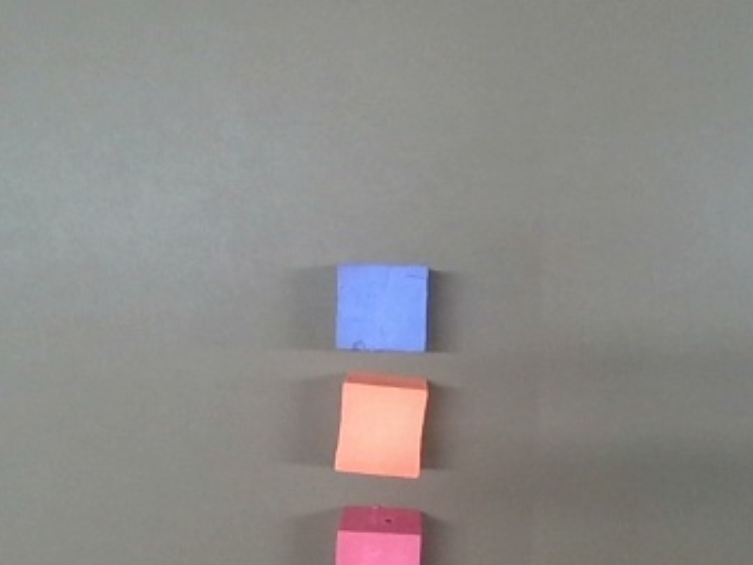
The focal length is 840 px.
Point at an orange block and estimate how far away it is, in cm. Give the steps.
Pixel: (381, 405)
Edge pixels: (377, 475), (386, 375)
Size in the image = sqrt((386 - 377)^2 + (475 - 375)^2) = 100 px
Physical size ≈ 7.1 cm
Depth = focal length * physical size / size in the image = 840 * 7.1 / 100 = 59.6 cm
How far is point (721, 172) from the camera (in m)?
0.62
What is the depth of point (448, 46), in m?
0.62
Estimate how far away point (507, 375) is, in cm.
64.0
